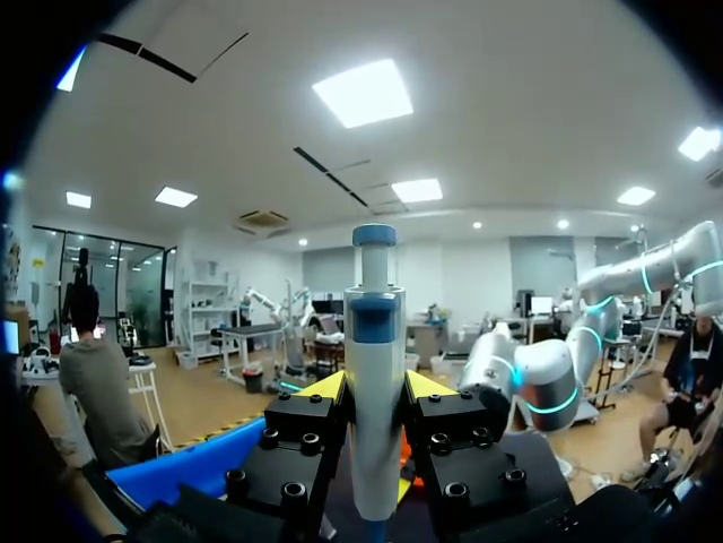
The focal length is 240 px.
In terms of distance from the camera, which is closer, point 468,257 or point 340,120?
point 340,120

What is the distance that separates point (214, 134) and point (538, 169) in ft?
11.260

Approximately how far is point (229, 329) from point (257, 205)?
6.220ft

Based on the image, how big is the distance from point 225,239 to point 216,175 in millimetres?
2464

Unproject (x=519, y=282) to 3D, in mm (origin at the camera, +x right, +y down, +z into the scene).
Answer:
(3196, -17, 4568)

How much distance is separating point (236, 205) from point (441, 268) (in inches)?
164.95

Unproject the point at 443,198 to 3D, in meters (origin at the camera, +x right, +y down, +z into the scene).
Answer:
(1.047, -1.254, 3.311)

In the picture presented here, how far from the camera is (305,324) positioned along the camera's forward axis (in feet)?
10.234

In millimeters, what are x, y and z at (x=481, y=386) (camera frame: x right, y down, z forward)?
(156, 148, 297)

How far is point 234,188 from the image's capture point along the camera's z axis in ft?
8.573

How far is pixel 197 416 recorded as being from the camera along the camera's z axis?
5.272 feet

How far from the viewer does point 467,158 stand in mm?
2197

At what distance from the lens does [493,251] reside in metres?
4.780

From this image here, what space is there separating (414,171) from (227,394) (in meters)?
3.491

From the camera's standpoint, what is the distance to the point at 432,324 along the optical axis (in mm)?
3810

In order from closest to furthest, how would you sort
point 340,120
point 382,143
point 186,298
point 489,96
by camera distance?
point 489,96 < point 340,120 < point 382,143 < point 186,298

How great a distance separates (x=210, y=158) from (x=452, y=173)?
2748mm

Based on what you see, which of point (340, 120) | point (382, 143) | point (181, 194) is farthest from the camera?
point (181, 194)

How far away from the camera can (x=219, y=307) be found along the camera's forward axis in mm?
4098

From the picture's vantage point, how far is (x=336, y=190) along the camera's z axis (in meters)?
3.058

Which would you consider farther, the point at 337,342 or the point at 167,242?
the point at 167,242

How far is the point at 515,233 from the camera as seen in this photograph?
4.406 m
